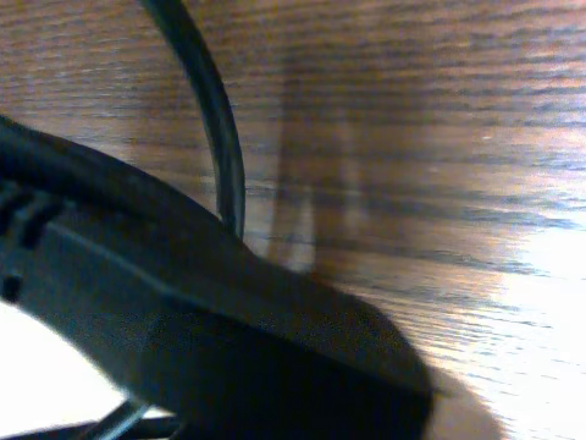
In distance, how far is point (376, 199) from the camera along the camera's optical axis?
8.4 cm

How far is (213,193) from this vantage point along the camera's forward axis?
0.318ft

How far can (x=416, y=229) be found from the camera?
8.3cm

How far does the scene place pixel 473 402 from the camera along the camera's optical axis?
0.094 metres

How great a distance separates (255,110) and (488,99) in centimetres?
4.5

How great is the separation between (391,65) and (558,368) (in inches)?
2.76

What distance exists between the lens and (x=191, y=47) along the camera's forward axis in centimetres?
8.3

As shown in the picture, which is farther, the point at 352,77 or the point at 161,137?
the point at 161,137

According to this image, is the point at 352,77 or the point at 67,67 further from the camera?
the point at 67,67

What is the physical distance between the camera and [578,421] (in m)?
0.086

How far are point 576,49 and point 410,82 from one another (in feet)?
0.082

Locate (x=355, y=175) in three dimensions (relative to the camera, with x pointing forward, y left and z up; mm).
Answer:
(83, -13, 9)

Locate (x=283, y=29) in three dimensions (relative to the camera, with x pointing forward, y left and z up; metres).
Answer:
(0.078, 0.002, 0.037)

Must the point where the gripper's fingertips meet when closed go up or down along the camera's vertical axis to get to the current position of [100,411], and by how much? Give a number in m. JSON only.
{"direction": "down", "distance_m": 0.042}

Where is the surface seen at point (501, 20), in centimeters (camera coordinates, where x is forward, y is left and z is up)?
(6.6, -3.4, 3.3)

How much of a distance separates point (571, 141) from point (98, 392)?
6.58 inches

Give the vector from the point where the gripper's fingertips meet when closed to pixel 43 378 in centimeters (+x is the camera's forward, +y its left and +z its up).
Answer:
(6.7, 10.1, -3.3)

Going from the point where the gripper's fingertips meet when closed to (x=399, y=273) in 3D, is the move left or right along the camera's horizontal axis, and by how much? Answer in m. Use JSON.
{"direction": "right", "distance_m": 0.028}

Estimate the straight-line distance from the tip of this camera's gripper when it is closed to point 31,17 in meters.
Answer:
0.107

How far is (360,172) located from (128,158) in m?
0.062

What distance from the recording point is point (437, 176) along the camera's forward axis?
0.078m

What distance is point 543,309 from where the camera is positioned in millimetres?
80

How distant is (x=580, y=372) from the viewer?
82 mm

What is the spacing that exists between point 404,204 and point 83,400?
15.1 centimetres
